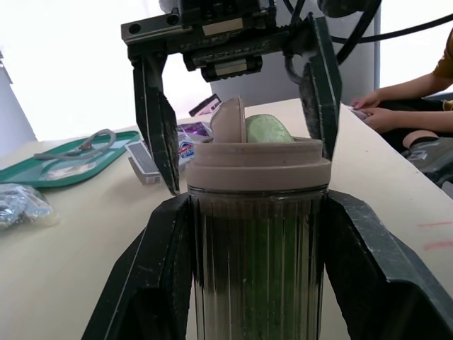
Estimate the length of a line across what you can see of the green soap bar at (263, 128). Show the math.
Real size ≈ 1.3 cm
Opposite edges: (246, 129), (285, 127)
Size in the image = sqrt((285 - 246)^2 + (129 - 127)^2) = 39 px
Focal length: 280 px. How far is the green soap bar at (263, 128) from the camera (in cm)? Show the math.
Depth = focal length * real size / size in the image = 280 * 1.3 / 39 = 9.3 cm
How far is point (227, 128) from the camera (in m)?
0.088
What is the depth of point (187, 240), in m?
0.082
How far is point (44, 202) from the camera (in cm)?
35.1
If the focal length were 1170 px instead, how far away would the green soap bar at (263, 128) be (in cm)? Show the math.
Depth = focal length * real size / size in the image = 1170 * 1.3 / 39 = 39.0 cm
